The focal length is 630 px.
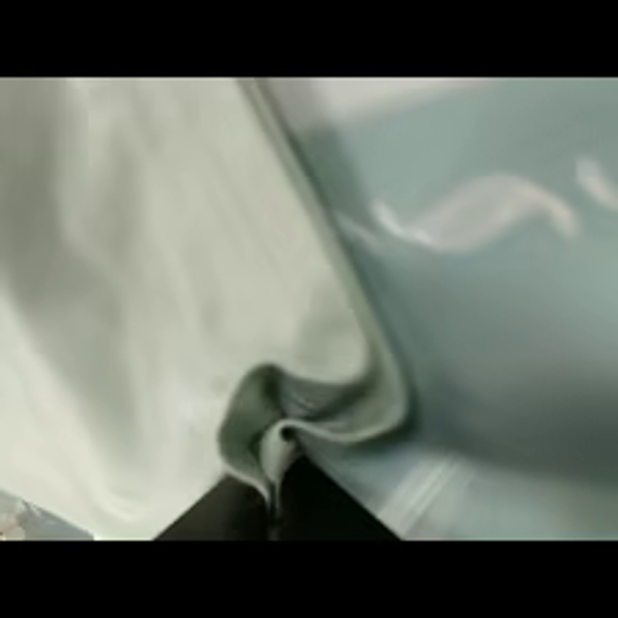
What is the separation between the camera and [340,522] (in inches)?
5.42

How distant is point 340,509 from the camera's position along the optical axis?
0.146 meters

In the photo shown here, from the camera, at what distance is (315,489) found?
156 millimetres
